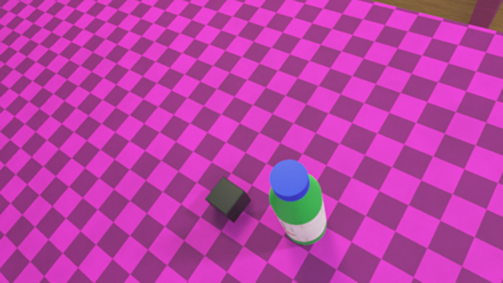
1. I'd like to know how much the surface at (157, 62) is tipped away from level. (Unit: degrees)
0°
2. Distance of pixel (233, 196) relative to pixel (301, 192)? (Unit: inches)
5.1 inches
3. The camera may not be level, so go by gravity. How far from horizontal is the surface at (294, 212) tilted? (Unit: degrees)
70°
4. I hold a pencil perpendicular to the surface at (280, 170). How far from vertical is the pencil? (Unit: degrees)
0°
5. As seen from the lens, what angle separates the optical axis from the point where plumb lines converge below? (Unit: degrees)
31°
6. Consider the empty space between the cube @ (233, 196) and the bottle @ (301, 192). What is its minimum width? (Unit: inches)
1.7 inches
